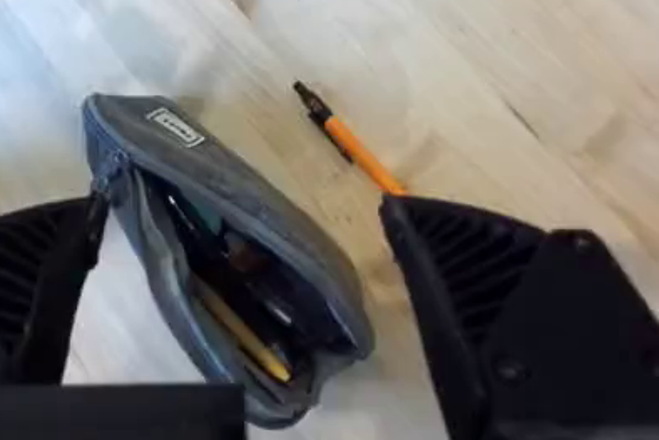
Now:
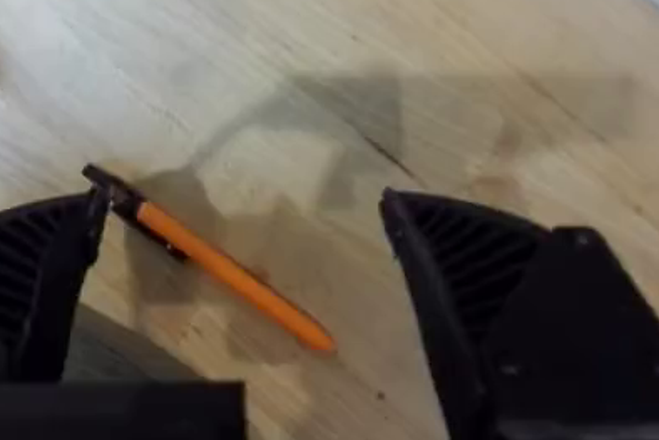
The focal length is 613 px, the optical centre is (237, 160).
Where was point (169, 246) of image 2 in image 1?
[343, 151]
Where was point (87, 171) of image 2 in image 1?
[296, 86]
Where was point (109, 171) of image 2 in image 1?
[311, 90]
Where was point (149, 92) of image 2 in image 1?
[354, 42]
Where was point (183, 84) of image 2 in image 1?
[380, 40]
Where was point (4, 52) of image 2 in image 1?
out of view
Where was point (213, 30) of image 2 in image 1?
[410, 8]
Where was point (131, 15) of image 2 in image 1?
out of view
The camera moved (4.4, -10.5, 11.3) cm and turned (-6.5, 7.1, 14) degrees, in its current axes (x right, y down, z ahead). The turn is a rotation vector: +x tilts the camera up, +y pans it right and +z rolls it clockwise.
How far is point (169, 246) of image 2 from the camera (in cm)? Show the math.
Match in image 1: (343, 151)
Lens distortion: small
With the camera's turn undone = (343, 151) rotated by (6.5, -7.1, -14) degrees = (254, 66)
Shift in y = 66 − 246 = -180 px
Pixels from centre = 66 − 160 = -94 px
Depth = (focal length × move down − pixels from centre × move ahead) / shift = (613 × (-10.5) − (-94) × 11.3) / (-180) = (-6436.5 − (-1062.2)) / (-180) = -5374.3 / (-180) = 29.9 cm
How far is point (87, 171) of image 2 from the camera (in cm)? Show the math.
Match in image 1: (296, 86)
Lens distortion: small
With the camera's turn undone = (296, 86) rotated by (6.5, -7.1, -14) degrees = (192, 12)
Shift in y = 12 − 171 = -159 px
Pixels from centre = 12 − 160 = -148 px
Depth = (focal length × move down − pixels from centre × move ahead) / shift = (613 × (-10.5) − (-148) × 11.3) / (-159) = (-6436.5 − (-1672.4)) / (-159) = -4764.1 / (-159) = 30.0 cm
